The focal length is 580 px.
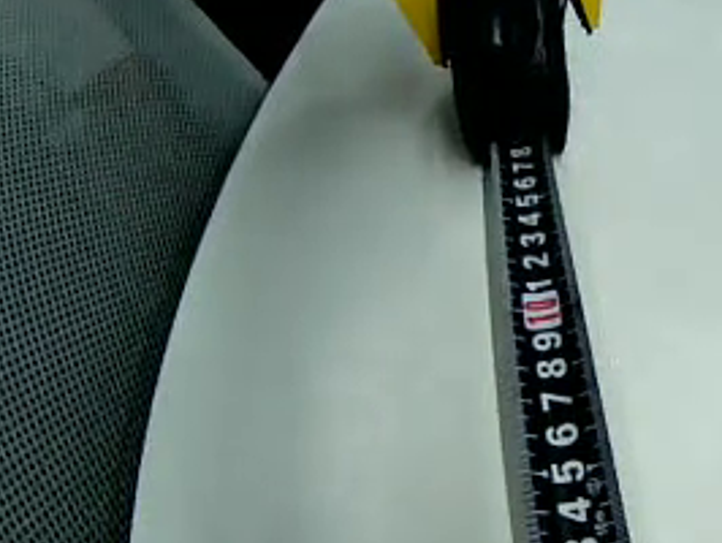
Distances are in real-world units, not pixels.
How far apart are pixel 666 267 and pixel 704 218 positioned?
0.029 metres

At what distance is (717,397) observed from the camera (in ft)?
0.431

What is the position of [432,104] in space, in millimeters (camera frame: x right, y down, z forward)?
(31, -83, 279)

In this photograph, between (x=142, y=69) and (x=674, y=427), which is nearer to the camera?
(x=674, y=427)

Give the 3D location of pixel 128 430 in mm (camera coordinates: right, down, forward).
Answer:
(-102, 59, 224)

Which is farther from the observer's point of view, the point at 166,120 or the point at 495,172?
the point at 166,120

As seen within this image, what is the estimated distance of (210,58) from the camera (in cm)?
34.8

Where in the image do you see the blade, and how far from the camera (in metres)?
(560, 435), 0.133 metres

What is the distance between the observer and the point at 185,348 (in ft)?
0.728

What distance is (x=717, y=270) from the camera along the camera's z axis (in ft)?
0.521

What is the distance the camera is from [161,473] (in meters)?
0.187

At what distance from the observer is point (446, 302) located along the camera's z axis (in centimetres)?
18.8

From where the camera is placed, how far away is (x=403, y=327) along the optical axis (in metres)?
0.188

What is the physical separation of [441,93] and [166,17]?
0.189 metres

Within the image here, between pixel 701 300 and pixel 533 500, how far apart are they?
0.279ft

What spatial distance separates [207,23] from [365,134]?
16.2 cm

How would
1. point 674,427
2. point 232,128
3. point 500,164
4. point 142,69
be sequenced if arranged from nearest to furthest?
point 674,427
point 500,164
point 142,69
point 232,128

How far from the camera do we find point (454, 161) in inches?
9.43
